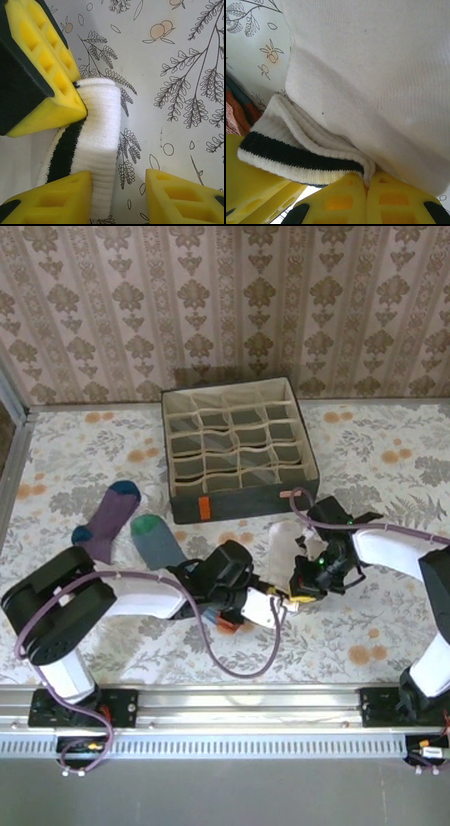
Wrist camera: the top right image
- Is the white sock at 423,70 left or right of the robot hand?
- Hmm, right.
